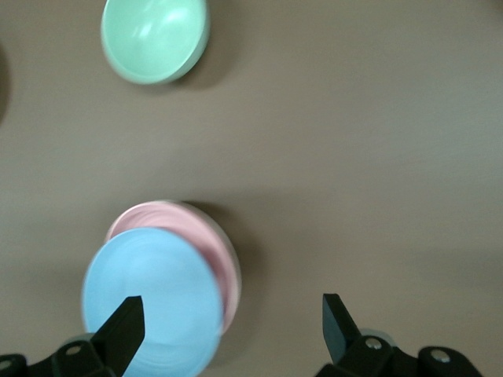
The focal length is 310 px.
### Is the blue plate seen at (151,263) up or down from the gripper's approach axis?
down

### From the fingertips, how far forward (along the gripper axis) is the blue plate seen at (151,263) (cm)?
17.4 centimeters

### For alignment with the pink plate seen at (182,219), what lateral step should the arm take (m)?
0.070 meters left

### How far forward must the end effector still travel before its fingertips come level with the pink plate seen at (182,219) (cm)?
19.5 centimeters

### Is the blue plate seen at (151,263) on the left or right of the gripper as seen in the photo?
left

